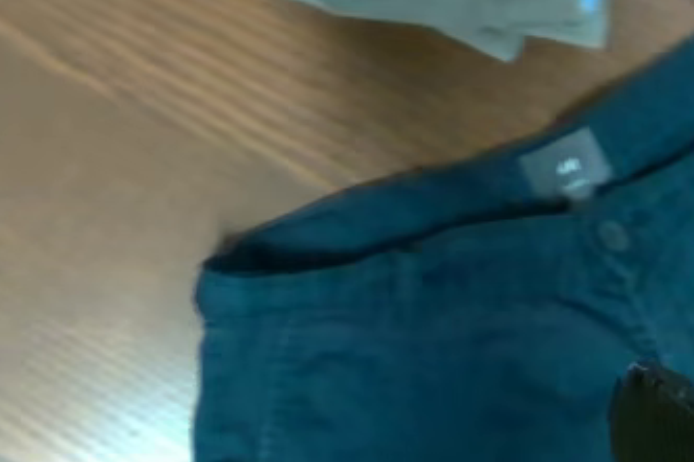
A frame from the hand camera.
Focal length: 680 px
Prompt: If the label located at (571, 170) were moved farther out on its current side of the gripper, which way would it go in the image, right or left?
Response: right

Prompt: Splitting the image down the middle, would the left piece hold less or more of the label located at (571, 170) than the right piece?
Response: less

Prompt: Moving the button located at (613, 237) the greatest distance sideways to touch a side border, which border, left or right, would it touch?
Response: left

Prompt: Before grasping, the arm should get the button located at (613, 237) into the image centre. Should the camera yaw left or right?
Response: right

